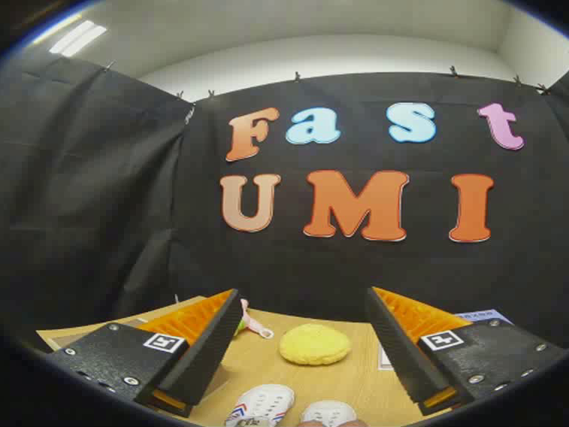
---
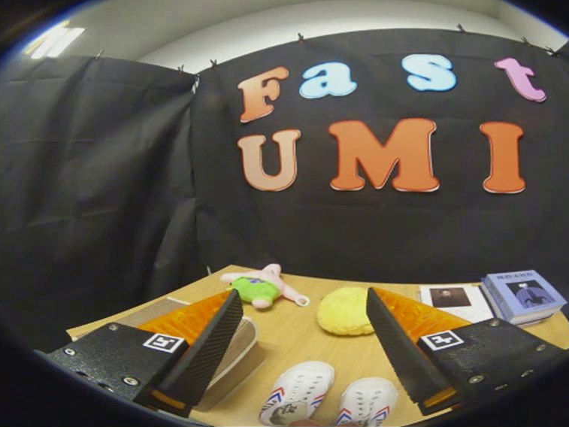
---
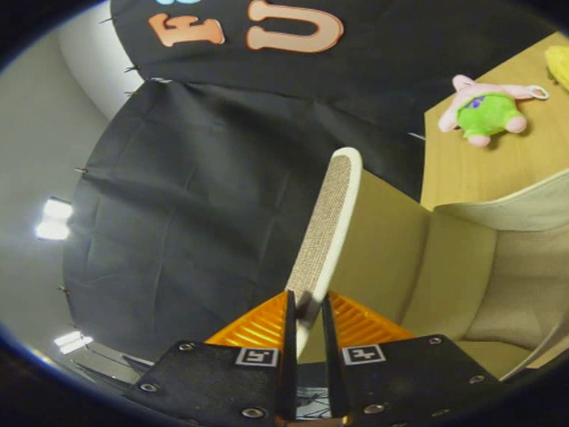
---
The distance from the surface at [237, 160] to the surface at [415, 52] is 69.7 centimetres.
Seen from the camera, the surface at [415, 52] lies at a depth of 44.8 centimetres.
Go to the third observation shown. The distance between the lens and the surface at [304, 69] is 67.3 centimetres.
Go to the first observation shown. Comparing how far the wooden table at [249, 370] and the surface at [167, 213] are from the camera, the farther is the surface at [167, 213].
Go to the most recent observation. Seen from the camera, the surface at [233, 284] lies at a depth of 76.4 centimetres.
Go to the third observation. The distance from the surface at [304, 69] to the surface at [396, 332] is 83.6 centimetres.
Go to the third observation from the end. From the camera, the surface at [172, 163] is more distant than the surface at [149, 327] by 98.2 centimetres.
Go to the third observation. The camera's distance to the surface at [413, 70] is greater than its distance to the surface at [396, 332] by 43.1 centimetres.
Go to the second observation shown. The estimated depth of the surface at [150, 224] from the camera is 98.7 centimetres.
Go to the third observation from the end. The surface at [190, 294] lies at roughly 101.4 centimetres from the camera.
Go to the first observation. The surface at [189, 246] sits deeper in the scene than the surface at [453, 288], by 41.3 centimetres.
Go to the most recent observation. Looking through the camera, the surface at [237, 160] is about 83.7 centimetres away.
